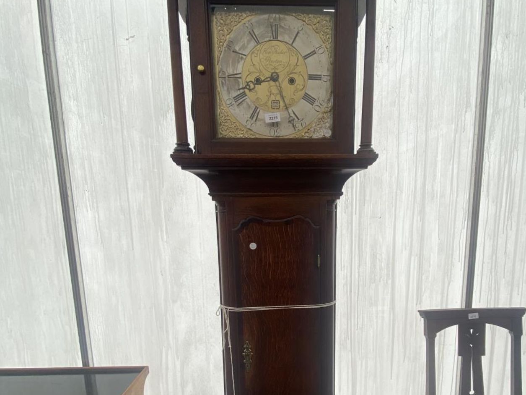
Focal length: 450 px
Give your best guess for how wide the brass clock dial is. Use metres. 0.3 meters
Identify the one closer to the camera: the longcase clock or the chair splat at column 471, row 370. the longcase clock
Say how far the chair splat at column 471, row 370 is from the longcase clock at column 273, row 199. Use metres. 1.0 meters
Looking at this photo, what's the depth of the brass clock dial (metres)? 1.1 meters
